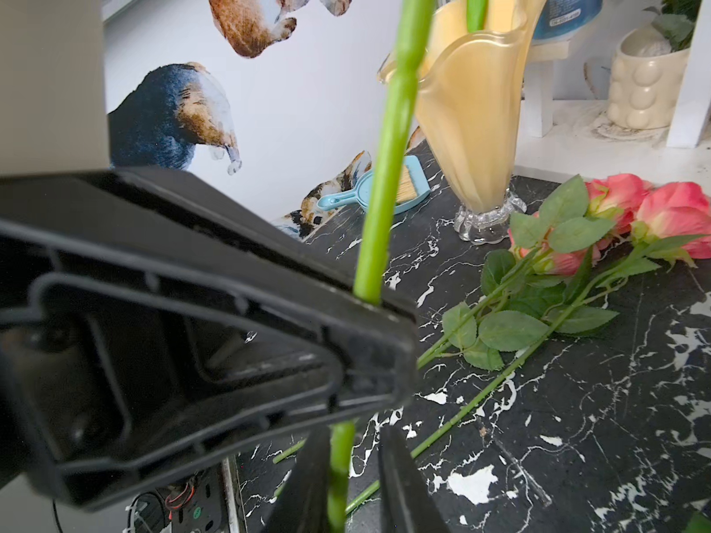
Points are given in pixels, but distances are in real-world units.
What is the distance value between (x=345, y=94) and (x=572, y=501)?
0.648 meters

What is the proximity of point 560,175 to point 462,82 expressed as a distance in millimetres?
231

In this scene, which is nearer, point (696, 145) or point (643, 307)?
point (643, 307)

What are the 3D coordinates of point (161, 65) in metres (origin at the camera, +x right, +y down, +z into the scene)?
(-0.290, -0.280, 0.448)

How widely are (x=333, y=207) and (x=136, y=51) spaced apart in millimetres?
356

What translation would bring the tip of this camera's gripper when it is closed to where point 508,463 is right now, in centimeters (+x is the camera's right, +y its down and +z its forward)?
(12.9, 10.4, 15.6)

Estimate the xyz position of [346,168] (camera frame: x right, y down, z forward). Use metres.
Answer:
(-0.021, -0.206, 0.678)

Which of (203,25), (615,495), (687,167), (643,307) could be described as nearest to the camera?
(615,495)

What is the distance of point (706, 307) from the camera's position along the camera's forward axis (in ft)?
0.838

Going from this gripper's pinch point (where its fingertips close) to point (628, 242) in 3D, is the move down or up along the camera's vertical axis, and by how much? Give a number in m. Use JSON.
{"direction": "up", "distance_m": 0.074}

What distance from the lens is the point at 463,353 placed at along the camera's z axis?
1.061 ft

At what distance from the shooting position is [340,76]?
23.12 inches

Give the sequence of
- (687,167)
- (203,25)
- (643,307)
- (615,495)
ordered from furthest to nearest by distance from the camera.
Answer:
(203,25) → (687,167) → (643,307) → (615,495)

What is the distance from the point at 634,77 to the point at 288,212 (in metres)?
0.568

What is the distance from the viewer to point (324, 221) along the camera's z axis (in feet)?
1.981

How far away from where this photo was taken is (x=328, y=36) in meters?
0.547

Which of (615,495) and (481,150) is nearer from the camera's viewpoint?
(615,495)

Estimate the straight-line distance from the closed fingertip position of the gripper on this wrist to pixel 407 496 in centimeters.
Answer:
3.2

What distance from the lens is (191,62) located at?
46.4 cm

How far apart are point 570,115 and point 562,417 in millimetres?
409

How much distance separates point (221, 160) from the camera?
1.787ft

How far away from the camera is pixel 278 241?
0.077m

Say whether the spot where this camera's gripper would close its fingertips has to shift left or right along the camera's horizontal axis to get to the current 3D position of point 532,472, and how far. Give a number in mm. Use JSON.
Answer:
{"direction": "right", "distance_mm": 143}

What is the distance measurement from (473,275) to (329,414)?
34.5cm

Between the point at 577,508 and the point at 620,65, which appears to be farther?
the point at 620,65

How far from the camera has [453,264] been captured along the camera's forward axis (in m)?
0.400

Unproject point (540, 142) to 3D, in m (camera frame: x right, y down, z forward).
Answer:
(0.274, -0.171, 0.444)
